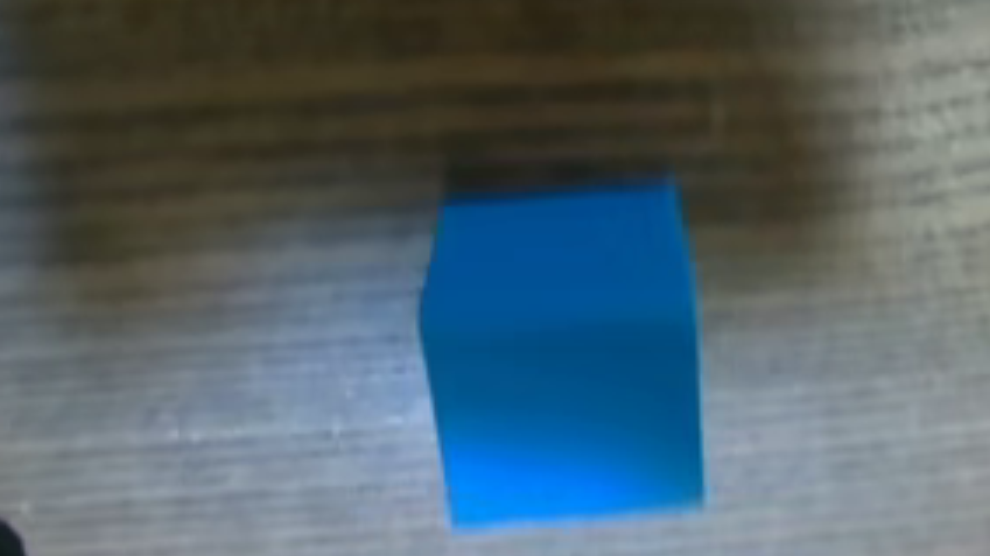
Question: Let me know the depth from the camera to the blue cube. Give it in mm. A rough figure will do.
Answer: 108 mm

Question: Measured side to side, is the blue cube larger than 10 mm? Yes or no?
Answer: yes

